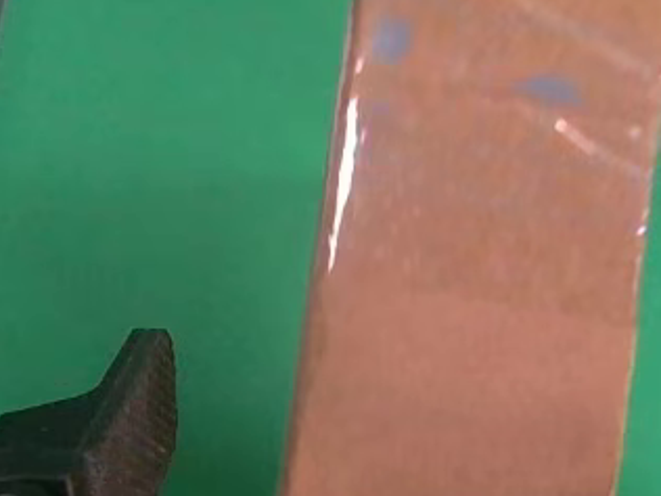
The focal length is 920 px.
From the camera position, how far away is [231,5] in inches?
15.76

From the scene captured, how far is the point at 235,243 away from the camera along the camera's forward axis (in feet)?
1.262

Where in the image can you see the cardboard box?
(492, 302)

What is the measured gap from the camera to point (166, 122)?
0.395m

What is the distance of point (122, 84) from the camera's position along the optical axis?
0.399m

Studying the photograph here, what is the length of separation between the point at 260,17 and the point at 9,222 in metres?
0.136

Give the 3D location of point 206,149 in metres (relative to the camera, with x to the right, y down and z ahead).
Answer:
(-0.051, -0.040, 0.391)

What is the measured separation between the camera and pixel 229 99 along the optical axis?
15.51 inches

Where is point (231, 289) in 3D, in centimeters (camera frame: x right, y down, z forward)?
(-4.0, 1.8, 38.2)

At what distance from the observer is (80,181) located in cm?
39.4

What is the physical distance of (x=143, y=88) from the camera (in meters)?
0.398

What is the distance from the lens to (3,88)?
404mm
